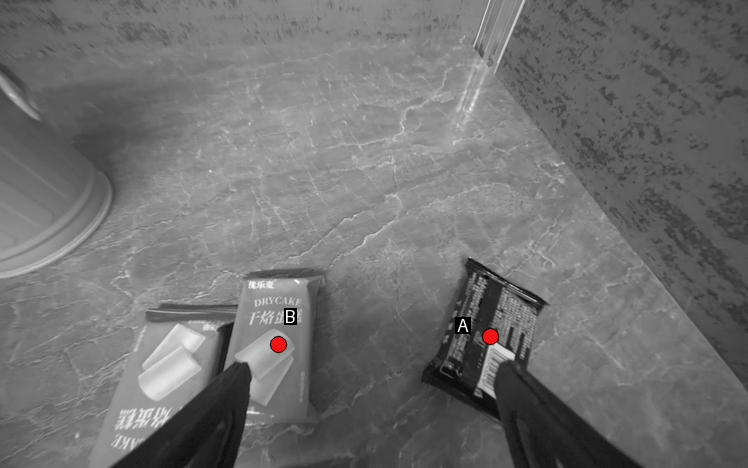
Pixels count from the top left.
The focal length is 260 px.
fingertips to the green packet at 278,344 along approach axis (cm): 3.8
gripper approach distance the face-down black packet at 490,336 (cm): 4.8
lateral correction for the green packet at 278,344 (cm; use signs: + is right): -4.9
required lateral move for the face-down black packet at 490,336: right
